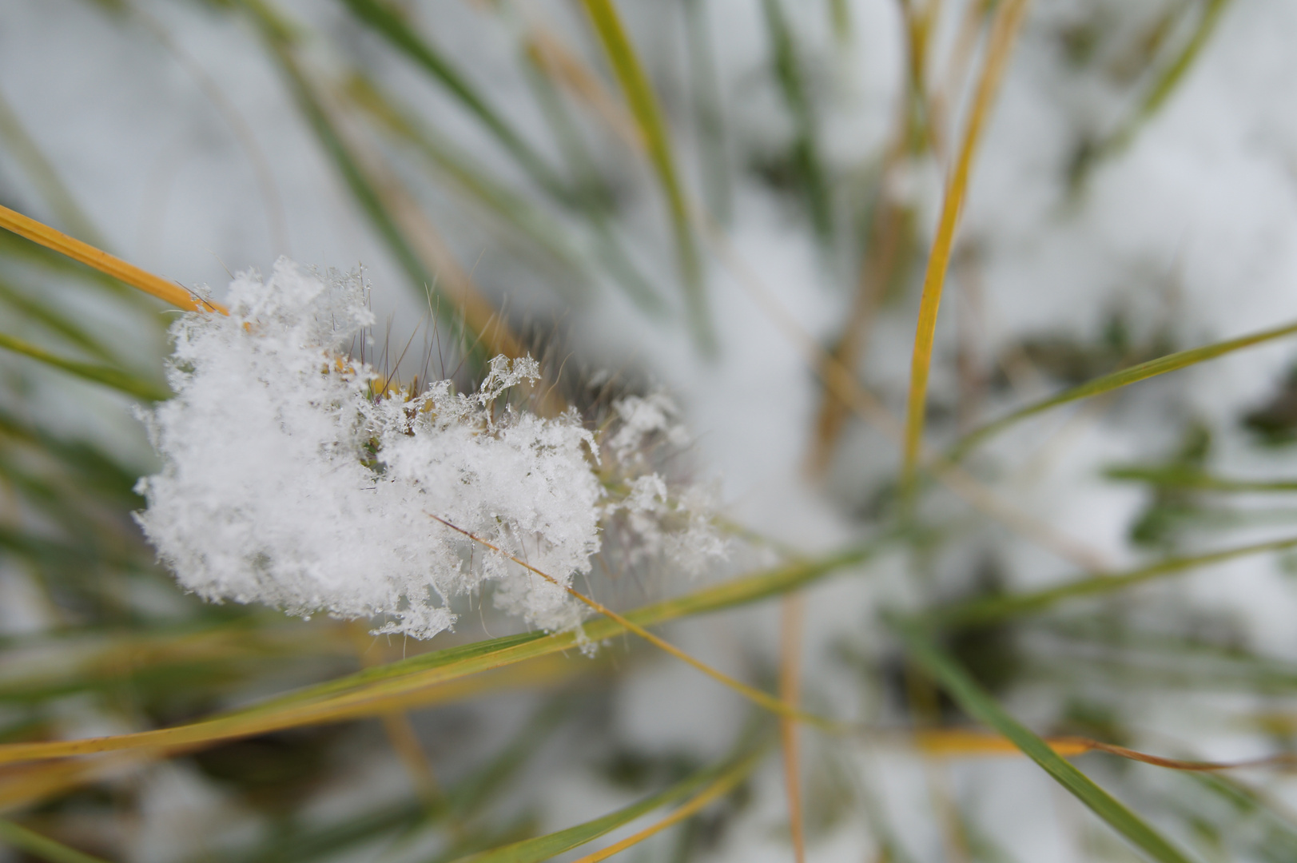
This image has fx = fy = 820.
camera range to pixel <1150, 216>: 8.8 centimetres.
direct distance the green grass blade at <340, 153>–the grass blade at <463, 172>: 1.2 centimetres.
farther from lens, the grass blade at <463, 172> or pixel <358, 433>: The grass blade at <463, 172>.
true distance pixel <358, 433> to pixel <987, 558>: 7.8 centimetres.
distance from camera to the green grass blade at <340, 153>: 8.2 centimetres.
